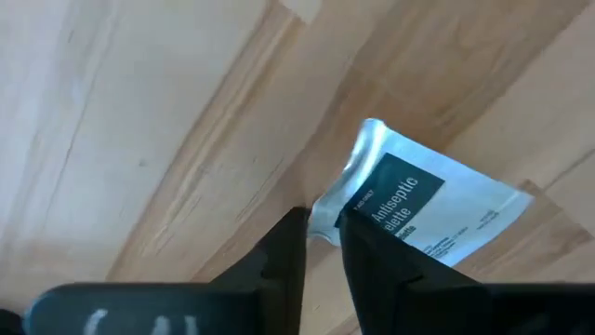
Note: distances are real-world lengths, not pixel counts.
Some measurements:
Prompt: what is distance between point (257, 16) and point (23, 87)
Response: Looks like 6 centimetres.

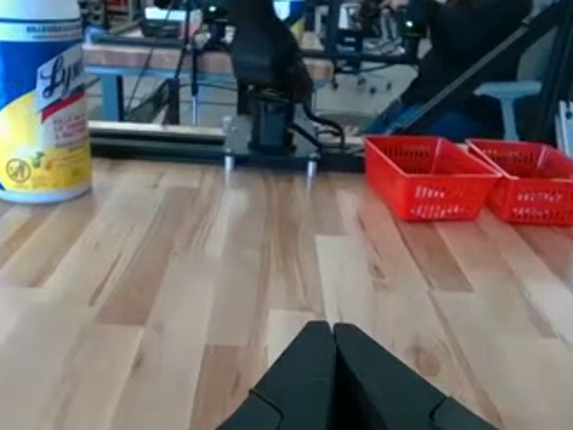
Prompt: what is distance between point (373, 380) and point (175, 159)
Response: Looks like 70 centimetres.

